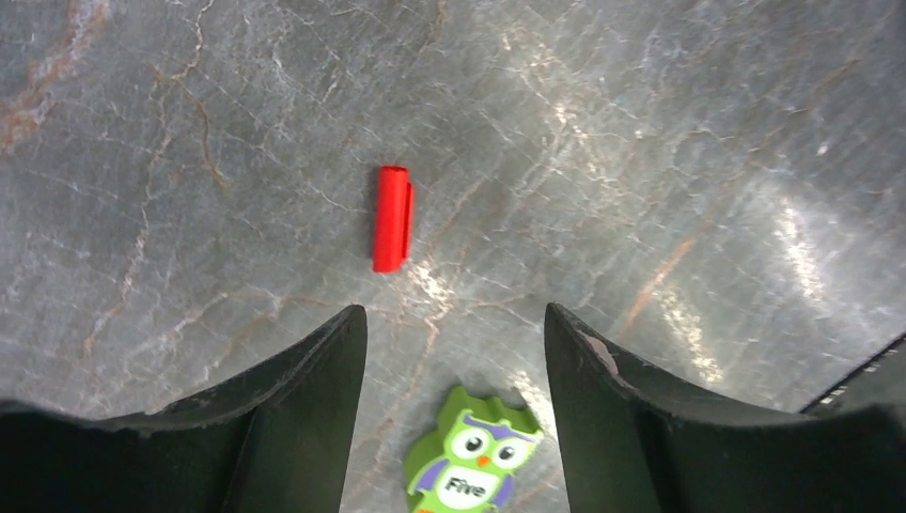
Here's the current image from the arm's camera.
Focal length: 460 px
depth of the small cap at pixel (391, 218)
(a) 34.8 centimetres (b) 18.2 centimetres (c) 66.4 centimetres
(b) 18.2 centimetres
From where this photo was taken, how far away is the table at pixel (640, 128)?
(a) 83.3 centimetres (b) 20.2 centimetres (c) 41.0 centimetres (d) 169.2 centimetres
(b) 20.2 centimetres
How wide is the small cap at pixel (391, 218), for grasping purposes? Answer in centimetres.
1.4 centimetres
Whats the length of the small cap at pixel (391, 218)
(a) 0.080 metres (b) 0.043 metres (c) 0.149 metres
(b) 0.043 metres
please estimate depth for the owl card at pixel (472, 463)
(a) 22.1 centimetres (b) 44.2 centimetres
(a) 22.1 centimetres
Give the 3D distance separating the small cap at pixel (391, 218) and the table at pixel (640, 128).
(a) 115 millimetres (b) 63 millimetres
(a) 115 millimetres
